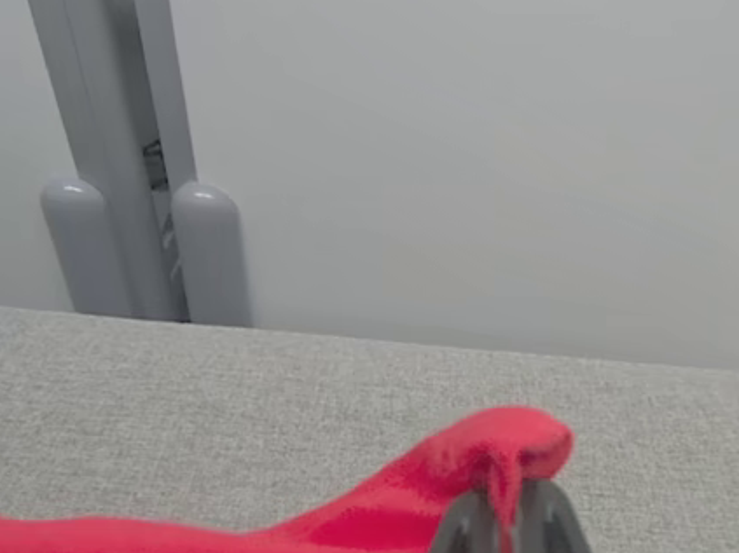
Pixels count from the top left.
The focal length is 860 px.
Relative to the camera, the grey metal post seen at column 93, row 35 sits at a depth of five hundred ten millimetres.
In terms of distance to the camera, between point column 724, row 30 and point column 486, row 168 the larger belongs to point column 486, row 168.
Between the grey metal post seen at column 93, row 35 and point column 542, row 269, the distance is two hundred ninety-seven millimetres.
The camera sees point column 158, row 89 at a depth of five hundred twenty-eight millimetres.
